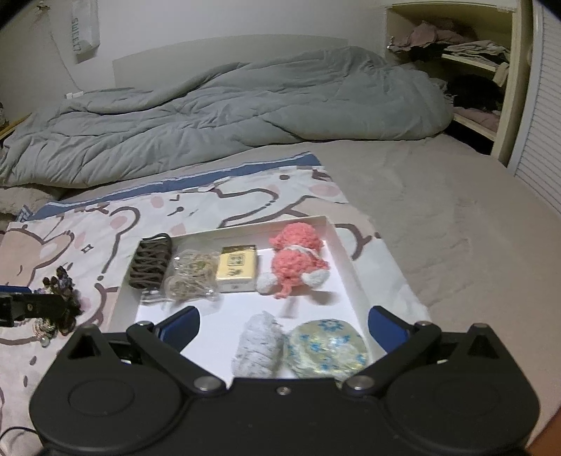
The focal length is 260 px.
Query: Say whether the spot at pixel x=413, y=95 sits closer to the lens than the spot at pixel x=352, y=64 does.
Result: Yes
Query: Along the viewing direction, how far away is the spot at pixel x=440, y=414?
Result: Roughly 1.6 inches
Query: I'd like to know the distance between the spot at pixel x=428, y=232 and the spot at pixel x=187, y=144.
Result: Roughly 27.1 inches
Query: The spot at pixel x=307, y=231 or the spot at pixel x=187, y=144: which one is nearer the camera?
Result: The spot at pixel x=307, y=231
Query: how far away is the spot at pixel x=428, y=232 from the camera in this shot
Result: Roughly 18.1 inches
Query: How far back from the lens is the spot at pixel x=403, y=254?
Result: Roughly 16.6 inches
Query: Based on this photo, what's the distance between the spot at pixel x=413, y=95 and the spot at pixel x=440, y=414?
Result: Roughly 42.1 inches
Query: how far the spot at pixel x=307, y=231 from the spot at pixel x=352, y=64
Result: Roughly 38.1 inches
